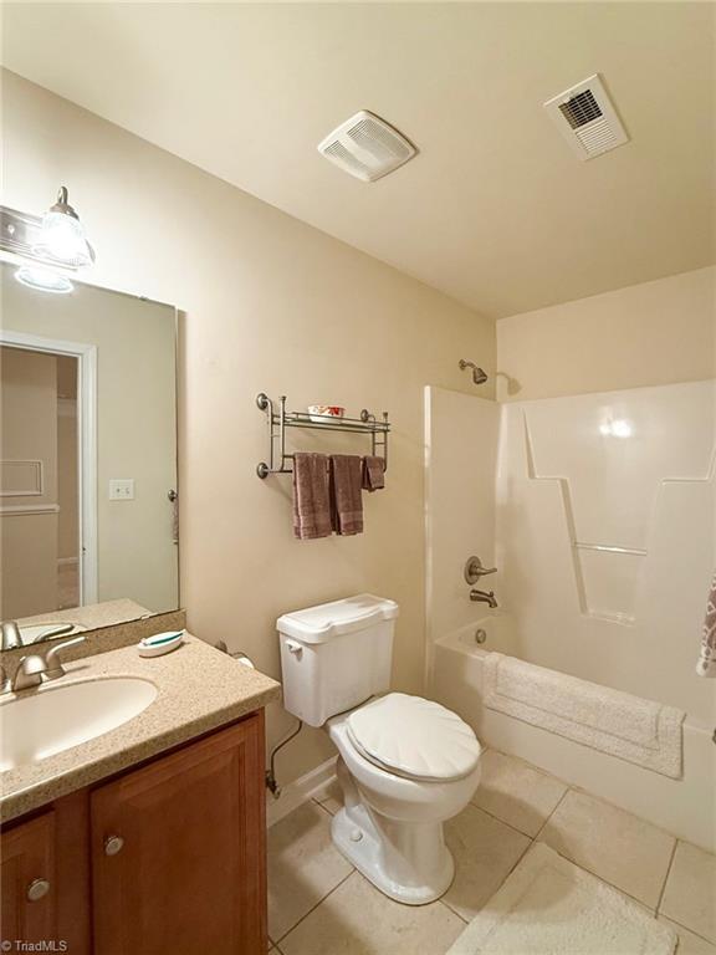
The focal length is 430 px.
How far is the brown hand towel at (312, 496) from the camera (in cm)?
168.8
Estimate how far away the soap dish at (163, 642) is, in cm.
126.1
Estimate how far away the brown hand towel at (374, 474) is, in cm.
194.2
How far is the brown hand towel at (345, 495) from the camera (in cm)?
180.0
